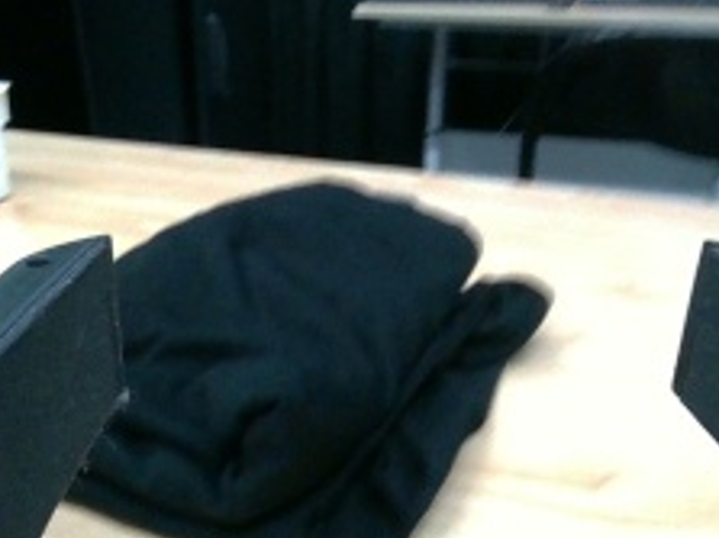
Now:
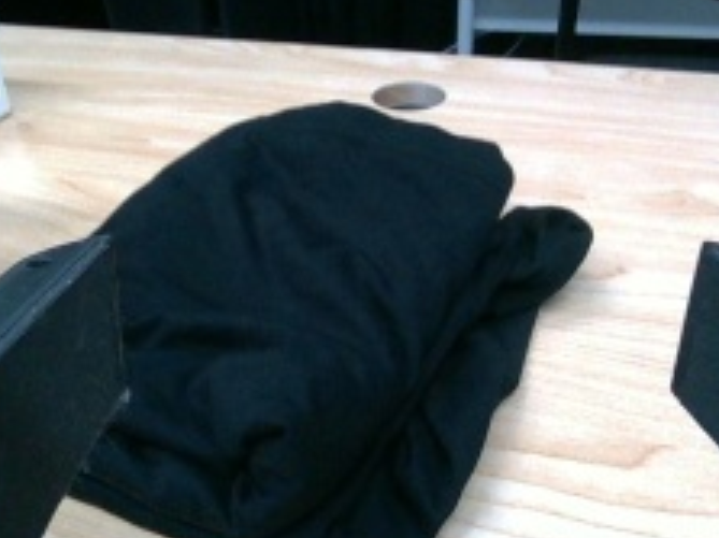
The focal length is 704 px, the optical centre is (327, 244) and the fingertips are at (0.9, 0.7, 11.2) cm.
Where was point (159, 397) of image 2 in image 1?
[156, 397]
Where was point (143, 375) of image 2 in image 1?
[141, 379]
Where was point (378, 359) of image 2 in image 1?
[362, 367]
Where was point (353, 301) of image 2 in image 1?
[337, 328]
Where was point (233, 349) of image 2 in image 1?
[227, 359]
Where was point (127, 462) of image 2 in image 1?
[123, 456]
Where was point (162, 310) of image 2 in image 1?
[160, 326]
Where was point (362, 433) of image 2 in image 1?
[345, 430]
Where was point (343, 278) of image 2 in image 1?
[328, 312]
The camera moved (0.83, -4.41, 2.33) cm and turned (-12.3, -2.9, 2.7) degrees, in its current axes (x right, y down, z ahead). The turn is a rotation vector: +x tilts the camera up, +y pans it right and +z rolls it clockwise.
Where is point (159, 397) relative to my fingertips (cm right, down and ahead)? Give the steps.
Match in image 1: (156, 397)
Lens distortion: small
Without the rotation = (156, 397) rotated by (12.3, 2.9, -2.7) degrees = (201, 250)
Disparity in y = 250 − 397 = -147 px
Pixels from centre = 250 − 244 = 6 px
Depth = (focal length × move down − pixels from centre × move ahead) / disparity = (704 × (-4.41) − 6 × 2.33) / (-147) = (-3104.64 − 13.98) / (-147) = -3118.62 / (-147) = 21.2 cm
Right of the camera = (x − centre x) × depth / focal length = (159 − 327) × 21.2 / 704 = -5.1 cm
Down from the camera = (y − centre y) × depth / focal length = (397 − 244) × 21.2 / 704 = 4.6 cm
Offset = (right, down, depth) − fingertips = (-5.1, 4.6, 21.2) − (0.9, 0.7, 11.2) = (-6.0, 3.9, 10.0) cm
Is that point where the fingertips would close? no
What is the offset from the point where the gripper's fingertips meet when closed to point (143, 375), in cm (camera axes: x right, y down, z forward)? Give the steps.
Match in image 1: (141, 379)
Lens distortion: small
Without the rotation = (141, 379) rotated by (12.3, 2.9, -2.7) degrees = (185, 233)
Disparity in y = 233 − 375 = -142 px
Pixels from centre = 233 − 244 = -11 px
Depth = (focal length × move down − pixels from centre × move ahead) / disparity = (704 × (-4.41) − (-11) × 2.33) / (-142) = (-3104.64 − (-25.63)) / (-142) = -3079.01 / (-142) = 21.7 cm
Right of the camera = (x − centre x) × depth / focal length = (143 − 327) × 21.7 / 704 = -5.7 cm
Down from the camera = (y − centre y) × depth / focal length = (375 − 244) × 21.7 / 704 = 4.0 cm
Offset = (right, down, depth) − fingertips = (-5.7, 4.0, 21.7) − (0.9, 0.7, 11.2) = (-6.6, 3.3, 10.5) cm
Is that point where the fingertips would close? no
